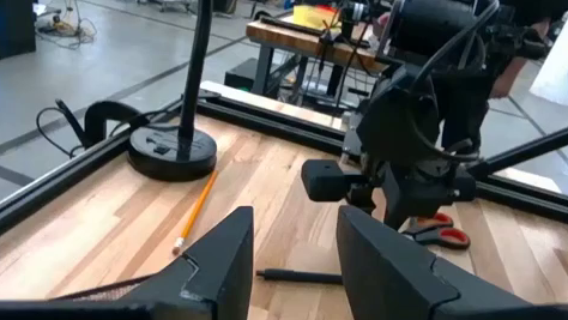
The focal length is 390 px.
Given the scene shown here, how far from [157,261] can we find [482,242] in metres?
0.440

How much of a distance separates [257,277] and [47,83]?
9.887 feet

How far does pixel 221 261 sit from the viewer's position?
71 mm

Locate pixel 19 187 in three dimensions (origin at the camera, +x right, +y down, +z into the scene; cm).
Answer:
(-123.3, 12.8, 174.5)

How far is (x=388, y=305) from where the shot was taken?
75mm

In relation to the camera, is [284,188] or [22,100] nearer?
[284,188]

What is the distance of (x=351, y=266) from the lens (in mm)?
94

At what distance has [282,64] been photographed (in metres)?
2.252

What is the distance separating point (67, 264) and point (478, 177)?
62.3 centimetres

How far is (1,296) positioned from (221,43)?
174.16 inches

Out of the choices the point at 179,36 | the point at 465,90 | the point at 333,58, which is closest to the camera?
the point at 465,90

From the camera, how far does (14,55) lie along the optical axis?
10.178ft

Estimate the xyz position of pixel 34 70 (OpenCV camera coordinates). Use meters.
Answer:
(-1.964, -0.707, 2.941)

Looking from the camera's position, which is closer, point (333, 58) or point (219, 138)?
point (219, 138)

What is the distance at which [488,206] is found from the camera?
0.653 meters

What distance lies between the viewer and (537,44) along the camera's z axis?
35.0 cm

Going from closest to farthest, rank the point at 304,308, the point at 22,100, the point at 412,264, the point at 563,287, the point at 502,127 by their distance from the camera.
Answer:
the point at 412,264 < the point at 304,308 < the point at 563,287 < the point at 22,100 < the point at 502,127

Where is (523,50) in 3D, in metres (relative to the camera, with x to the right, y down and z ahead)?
(0.211, -0.097, 0.350)

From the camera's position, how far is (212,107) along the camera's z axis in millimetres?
745

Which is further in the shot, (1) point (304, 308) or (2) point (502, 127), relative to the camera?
(2) point (502, 127)

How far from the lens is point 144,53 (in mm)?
3809

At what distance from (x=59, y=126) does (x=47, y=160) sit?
39.1 cm

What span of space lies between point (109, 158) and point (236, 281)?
51.9cm
